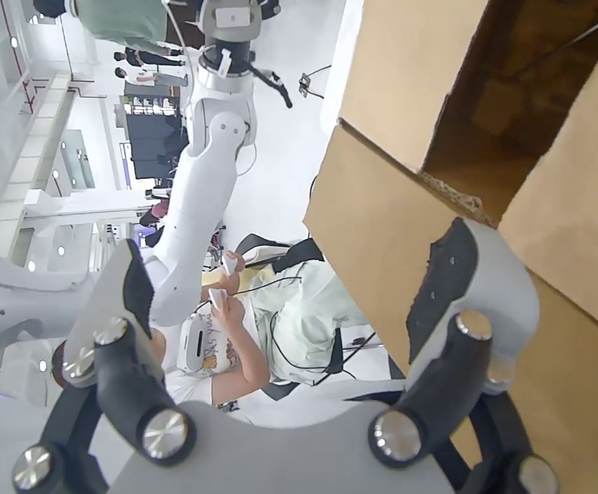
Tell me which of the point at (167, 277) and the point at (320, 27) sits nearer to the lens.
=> the point at (167, 277)
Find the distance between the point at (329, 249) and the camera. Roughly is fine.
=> 32 centimeters
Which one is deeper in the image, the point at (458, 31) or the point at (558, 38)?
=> the point at (558, 38)
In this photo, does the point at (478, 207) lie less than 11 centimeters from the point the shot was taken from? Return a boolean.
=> false
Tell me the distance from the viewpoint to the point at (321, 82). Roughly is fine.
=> 177 centimeters
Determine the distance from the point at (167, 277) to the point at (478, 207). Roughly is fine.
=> 46 centimeters
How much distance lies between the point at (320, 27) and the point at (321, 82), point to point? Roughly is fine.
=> 32 centimeters
